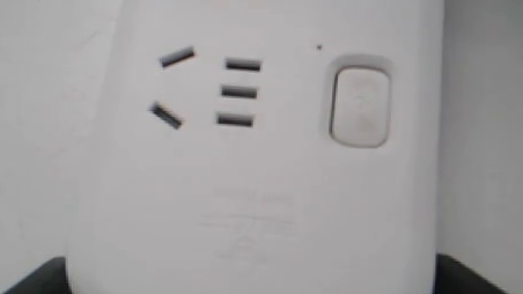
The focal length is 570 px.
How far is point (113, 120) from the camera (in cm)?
10.8
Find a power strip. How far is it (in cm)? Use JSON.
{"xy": [256, 218], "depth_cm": 9.9}
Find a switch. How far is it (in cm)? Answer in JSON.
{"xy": [361, 107], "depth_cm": 10.6}
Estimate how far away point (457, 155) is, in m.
0.14
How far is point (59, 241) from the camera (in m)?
0.14
